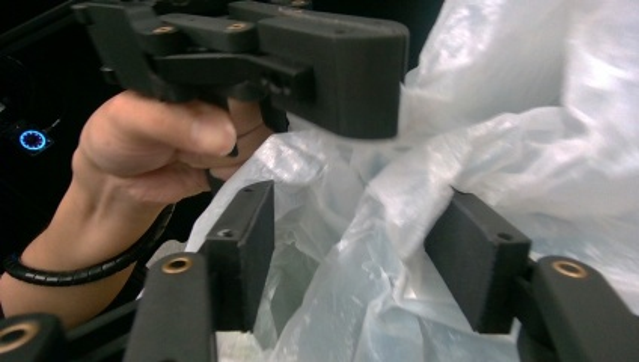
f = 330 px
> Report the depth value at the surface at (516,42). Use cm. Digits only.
15.0
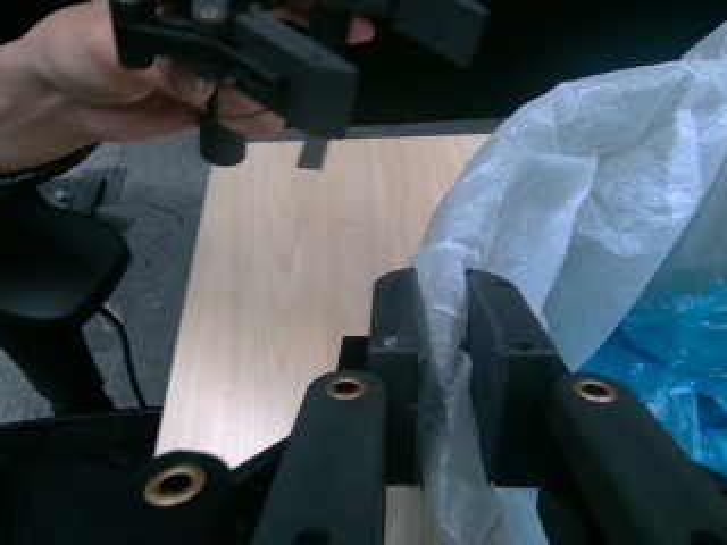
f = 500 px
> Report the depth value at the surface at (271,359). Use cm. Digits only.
31.6
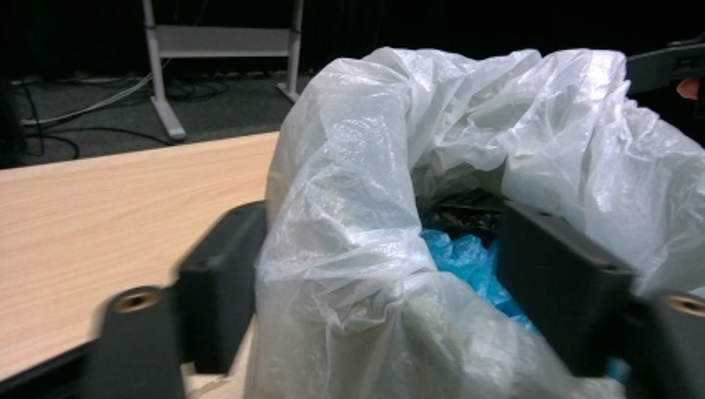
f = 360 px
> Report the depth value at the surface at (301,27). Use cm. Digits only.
215.5
